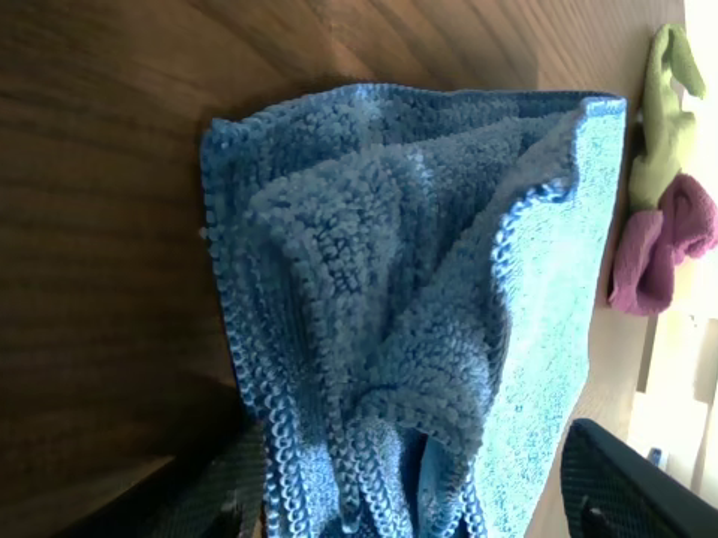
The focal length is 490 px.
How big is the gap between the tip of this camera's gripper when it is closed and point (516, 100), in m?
0.09

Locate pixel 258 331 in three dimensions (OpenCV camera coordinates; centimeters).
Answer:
(-1.8, 1.1, 8.8)

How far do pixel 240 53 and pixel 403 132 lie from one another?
3.8cm

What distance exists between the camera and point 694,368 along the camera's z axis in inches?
112.16

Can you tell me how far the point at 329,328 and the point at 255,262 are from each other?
1.7 cm

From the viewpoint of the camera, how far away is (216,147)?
3.30 inches

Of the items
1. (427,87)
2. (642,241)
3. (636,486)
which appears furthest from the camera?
(642,241)

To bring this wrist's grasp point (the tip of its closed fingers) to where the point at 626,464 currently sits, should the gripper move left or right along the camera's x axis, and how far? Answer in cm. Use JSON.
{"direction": "right", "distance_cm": 3.1}

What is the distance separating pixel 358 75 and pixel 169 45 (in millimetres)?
47

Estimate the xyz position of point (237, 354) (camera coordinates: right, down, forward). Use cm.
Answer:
(-2.2, 1.6, 9.1)

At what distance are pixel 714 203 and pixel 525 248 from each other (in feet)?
1.59

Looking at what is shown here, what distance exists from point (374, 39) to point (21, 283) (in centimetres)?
8.9

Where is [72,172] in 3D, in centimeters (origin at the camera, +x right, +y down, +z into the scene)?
(-3.9, -1.3, 7.0)

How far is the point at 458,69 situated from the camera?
0.492 ft

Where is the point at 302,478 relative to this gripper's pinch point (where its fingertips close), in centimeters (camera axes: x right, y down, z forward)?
(-2.0, 0.7, 0.2)

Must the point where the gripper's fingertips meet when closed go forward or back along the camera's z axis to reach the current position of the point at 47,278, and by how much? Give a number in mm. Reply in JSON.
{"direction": "back", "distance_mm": 25}

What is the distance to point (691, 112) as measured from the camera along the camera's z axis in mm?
468

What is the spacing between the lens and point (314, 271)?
0.08m

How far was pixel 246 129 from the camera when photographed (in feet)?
0.28

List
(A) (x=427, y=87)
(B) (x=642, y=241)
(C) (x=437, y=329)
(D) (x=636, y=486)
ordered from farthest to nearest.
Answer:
(B) (x=642, y=241)
(A) (x=427, y=87)
(C) (x=437, y=329)
(D) (x=636, y=486)

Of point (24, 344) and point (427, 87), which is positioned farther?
point (427, 87)

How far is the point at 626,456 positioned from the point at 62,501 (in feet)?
0.28

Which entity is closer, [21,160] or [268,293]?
[21,160]

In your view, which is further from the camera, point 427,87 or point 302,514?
point 427,87

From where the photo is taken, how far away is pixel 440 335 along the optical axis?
8.4cm

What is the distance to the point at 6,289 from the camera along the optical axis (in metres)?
0.07

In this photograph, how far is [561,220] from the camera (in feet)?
0.34
